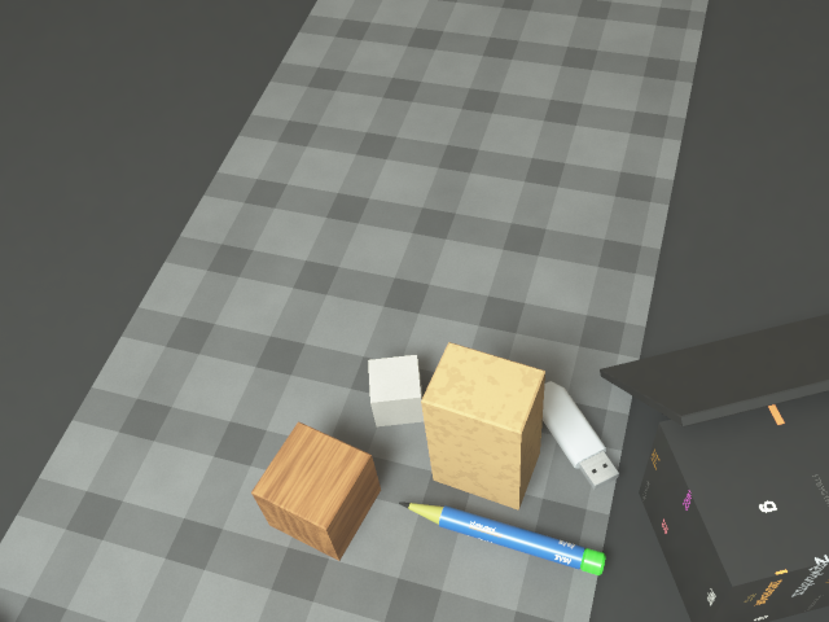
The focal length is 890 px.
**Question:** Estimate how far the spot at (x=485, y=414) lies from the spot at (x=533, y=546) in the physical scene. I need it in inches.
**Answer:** Around 2.7 inches.

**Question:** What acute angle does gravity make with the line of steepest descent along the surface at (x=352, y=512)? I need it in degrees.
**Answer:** Around 0°.

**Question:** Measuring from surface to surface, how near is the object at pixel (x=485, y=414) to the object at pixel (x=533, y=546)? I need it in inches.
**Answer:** Around 0.4 inches.

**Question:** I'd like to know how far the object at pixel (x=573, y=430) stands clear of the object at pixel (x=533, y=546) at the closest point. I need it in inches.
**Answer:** Around 1.1 inches.

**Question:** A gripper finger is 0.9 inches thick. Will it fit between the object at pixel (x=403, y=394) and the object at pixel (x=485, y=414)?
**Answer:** No.

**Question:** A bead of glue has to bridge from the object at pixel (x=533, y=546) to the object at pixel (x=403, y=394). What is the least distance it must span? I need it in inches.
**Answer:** Around 1.5 inches.

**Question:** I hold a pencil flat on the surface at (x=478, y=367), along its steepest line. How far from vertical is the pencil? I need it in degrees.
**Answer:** Around 90°.

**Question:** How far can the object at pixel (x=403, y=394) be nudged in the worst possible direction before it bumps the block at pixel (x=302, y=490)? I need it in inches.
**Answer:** Around 1.0 inches.

